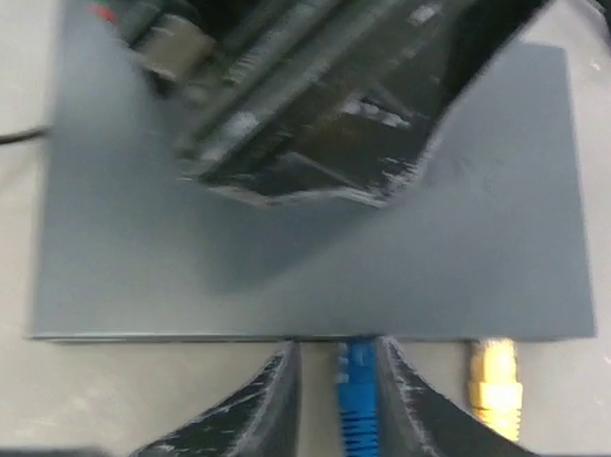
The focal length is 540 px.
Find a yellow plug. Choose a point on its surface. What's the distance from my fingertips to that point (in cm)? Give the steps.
Where the fingertips would meet: pixel (337, 350), depth ≈ 14.9 cm
Yellow plug: pixel (496, 390), depth ≈ 17.0 cm
Forward = object depth - fingertip depth = 17.0 - 14.9 = 2.1 cm
Right of the fingertips ≈ 5.0 cm
Down from the fingertips ≈ 1.6 cm
Distance = sqrt(forward^2 + right^2 + down^2) = sqrt(2.1^2 + 5.0^2 + 1.6^2) = 5.7 cm
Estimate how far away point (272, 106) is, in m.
0.071
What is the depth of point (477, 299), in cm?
15.5
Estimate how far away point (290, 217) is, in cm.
14.5
